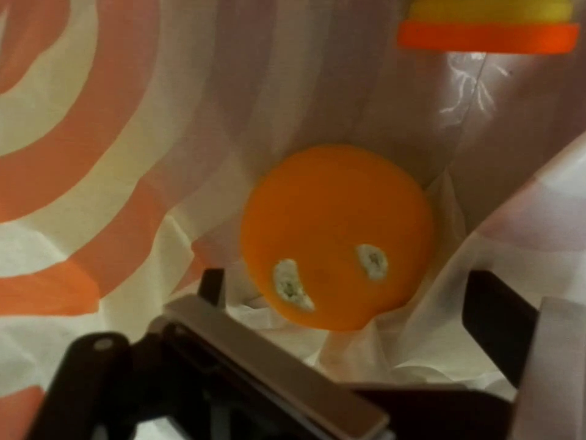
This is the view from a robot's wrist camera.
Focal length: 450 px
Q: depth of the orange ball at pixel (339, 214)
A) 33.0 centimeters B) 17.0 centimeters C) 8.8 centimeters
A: B)
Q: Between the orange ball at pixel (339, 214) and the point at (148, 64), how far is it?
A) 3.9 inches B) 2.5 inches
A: A)
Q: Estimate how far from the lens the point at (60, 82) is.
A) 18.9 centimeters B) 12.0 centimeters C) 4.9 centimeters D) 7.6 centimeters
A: A)
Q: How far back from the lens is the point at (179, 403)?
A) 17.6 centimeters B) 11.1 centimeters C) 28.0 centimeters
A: B)
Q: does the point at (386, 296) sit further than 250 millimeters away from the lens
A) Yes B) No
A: B)
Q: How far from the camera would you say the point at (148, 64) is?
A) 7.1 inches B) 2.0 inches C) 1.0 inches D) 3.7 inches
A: A)
